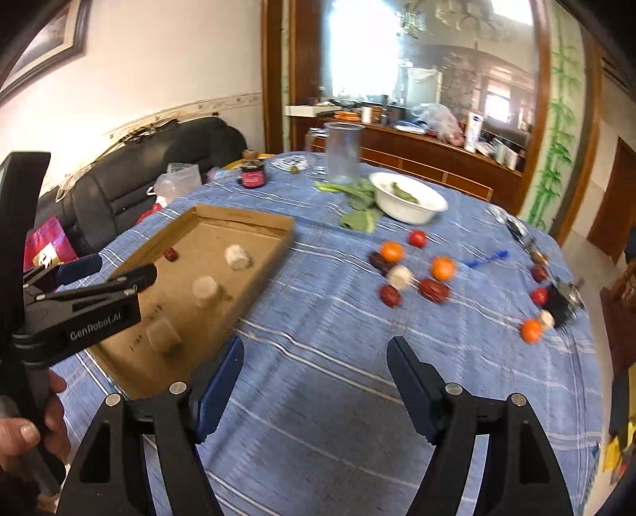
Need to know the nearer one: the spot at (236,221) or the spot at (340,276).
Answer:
The spot at (340,276).
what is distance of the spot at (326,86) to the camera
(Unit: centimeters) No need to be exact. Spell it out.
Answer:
One hundred fifteen centimetres.
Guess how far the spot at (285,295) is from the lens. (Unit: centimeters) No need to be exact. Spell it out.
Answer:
Twenty-nine centimetres.
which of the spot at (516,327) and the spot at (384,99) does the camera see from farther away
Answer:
The spot at (384,99).
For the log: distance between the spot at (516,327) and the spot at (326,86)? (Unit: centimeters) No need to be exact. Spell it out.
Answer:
One hundred fifty-two centimetres.
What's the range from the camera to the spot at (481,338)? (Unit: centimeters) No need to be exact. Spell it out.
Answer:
Twenty-four centimetres.
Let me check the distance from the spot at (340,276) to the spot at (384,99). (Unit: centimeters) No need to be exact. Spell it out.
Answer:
One hundred four centimetres.
